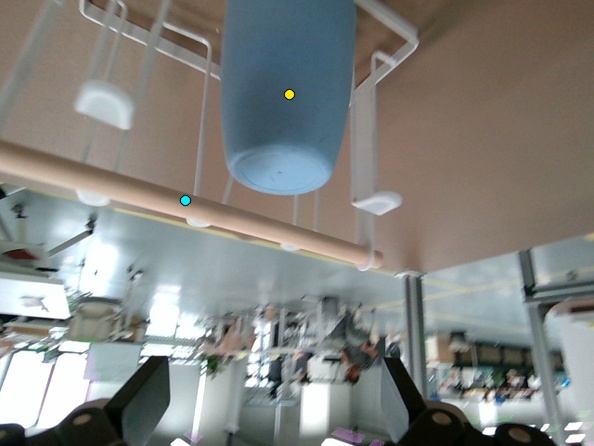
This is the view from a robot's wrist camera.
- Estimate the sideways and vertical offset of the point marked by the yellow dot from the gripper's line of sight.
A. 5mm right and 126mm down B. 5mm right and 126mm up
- B
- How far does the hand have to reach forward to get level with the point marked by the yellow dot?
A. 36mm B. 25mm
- B
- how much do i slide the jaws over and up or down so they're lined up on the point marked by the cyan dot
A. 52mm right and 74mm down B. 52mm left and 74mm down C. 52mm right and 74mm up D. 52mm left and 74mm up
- D
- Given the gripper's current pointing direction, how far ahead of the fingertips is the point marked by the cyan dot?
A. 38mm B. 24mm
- A
